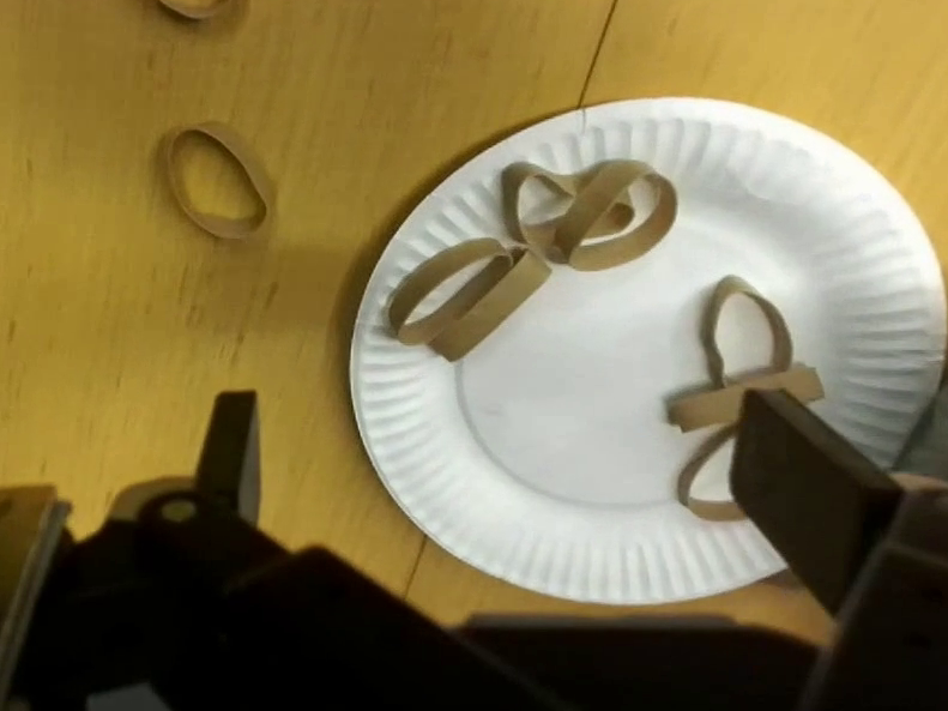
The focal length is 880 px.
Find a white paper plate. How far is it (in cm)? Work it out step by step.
Location: (573, 413)
Endpoints: (436, 543), (848, 149)
Span in the image = sqrt((848 - 436)**2 + (543 - 149)**2) = 570 px
Actual span ~ 23.3 cm
Distance = focal length * actual span / span in the image = 880 * 23.3 / 570 = 36.0 cm
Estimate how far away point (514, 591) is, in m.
0.43
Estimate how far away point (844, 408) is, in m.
0.35
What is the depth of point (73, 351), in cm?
40.2
